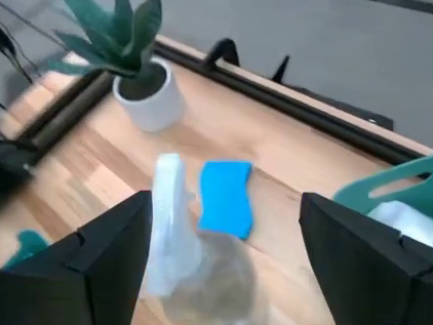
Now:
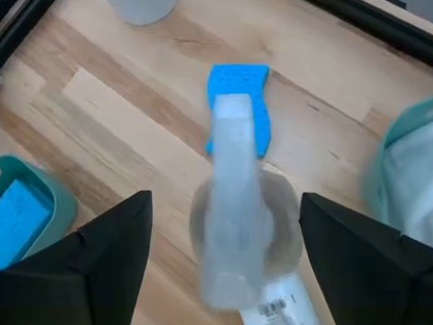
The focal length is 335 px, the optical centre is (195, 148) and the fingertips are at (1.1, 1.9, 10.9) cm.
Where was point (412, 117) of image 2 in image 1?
[356, 195]
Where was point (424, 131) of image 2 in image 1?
[375, 213]
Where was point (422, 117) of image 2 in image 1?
[366, 196]
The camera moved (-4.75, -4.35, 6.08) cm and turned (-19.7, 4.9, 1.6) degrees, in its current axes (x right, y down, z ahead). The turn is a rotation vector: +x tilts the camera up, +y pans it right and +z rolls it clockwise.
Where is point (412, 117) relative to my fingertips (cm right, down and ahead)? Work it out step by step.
In image 1: (356, 195)
Lens distortion: small
With the camera's turn undone = (356, 195) rotated by (19.7, -4.9, -1.6) degrees = (323, 75)
Parallax in x = 323 − 412 = -89 px
Pixels from centre = 323 − 195 = 128 px
Depth = (focal length × move right − pixels from centre × move ahead) / parallax = (335 × (-4.75) − 128 × 6.08) / (-89) = (-1591.25 − 778.24) / (-89) = -2369.49 / (-89) = 26.6 cm
Right of the camera ≈ 17.4 cm
Down from the camera ≈ -2.5 cm
Offset = (right, down, depth) − fingertips = (17.4, -2.5, 26.6) − (1.1, 1.9, 10.9) = (16.3, -4.4, 15.7) cm
Would closing now pinch that exact spot? no
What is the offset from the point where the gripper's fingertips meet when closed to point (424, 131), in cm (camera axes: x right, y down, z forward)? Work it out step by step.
In image 1: (375, 213)
Lens distortion: small
With the camera's turn undone = (375, 213) rotated by (19.7, -4.9, -1.6) degrees = (339, 92)
Parallax in x = 339 − 424 = -85 px
Pixels from centre = 339 − 195 = 144 px
Depth = (focal length × move right − pixels from centre × move ahead) / parallax = (335 × (-4.75) − 144 × 6.08) / (-85) = (-1591.25 − 875.52) / (-85) = -2466.77 / (-85) = 29.0 cm
Right of the camera ≈ 20.0 cm
Down from the camera ≈ -1.5 cm
Offset = (right, down, depth) − fingertips = (20.0, -1.5, 29.0) − (1.1, 1.9, 10.9) = (18.9, -3.4, 18.1) cm
Would closing now pinch that exact spot? no
